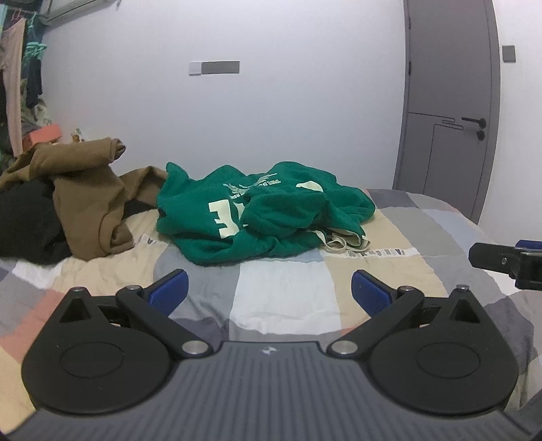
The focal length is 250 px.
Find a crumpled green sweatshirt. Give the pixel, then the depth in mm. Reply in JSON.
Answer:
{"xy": [261, 217], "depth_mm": 498}

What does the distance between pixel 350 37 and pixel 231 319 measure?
196.9 cm

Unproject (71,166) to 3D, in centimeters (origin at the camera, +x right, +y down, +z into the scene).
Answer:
(-48.8, -11.7, 46.4)

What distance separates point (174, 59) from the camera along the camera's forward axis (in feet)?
4.76

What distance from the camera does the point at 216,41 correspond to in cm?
143.9

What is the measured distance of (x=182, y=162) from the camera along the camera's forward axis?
1.75 metres

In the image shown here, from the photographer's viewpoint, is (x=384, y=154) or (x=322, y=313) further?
(x=384, y=154)

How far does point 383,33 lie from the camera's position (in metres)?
1.46

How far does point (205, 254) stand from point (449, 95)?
164.5cm

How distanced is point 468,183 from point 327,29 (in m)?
1.42

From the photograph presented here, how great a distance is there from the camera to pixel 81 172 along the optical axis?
499 millimetres

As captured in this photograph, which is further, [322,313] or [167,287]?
[322,313]

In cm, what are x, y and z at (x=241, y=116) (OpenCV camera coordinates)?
(-21.3, -68.3, 166.8)

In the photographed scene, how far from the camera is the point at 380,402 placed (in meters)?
0.04

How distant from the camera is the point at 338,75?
1.60 metres

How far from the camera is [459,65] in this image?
3.294ft

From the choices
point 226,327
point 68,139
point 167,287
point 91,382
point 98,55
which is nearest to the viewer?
point 91,382

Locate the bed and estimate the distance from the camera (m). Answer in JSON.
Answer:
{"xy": [285, 288], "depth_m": 0.414}

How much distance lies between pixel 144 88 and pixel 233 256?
1669mm
